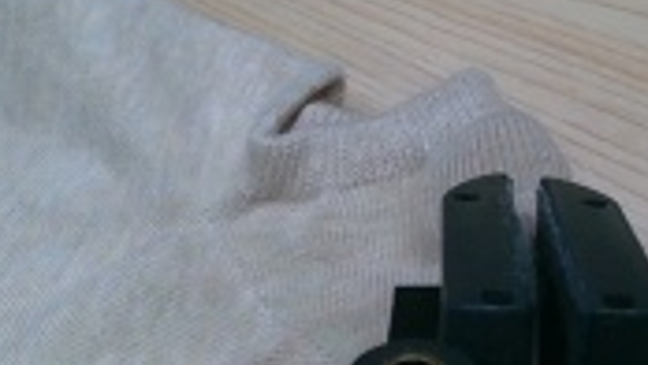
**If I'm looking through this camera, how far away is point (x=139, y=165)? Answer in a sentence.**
In this image, the depth of point (x=139, y=165) is roughly 14.7 centimeters.

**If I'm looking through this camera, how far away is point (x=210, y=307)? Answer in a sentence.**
In this image, the depth of point (x=210, y=307) is roughly 13.4 centimeters.

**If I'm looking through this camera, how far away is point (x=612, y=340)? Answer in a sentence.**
In this image, the depth of point (x=612, y=340) is roughly 7.2 centimeters.

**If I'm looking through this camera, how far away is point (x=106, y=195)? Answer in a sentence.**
In this image, the depth of point (x=106, y=195) is roughly 14.7 centimeters.

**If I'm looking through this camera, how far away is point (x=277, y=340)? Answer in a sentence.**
In this image, the depth of point (x=277, y=340) is roughly 12.0 centimeters.

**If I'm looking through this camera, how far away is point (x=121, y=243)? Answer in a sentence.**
In this image, the depth of point (x=121, y=243) is roughly 14.7 centimeters.

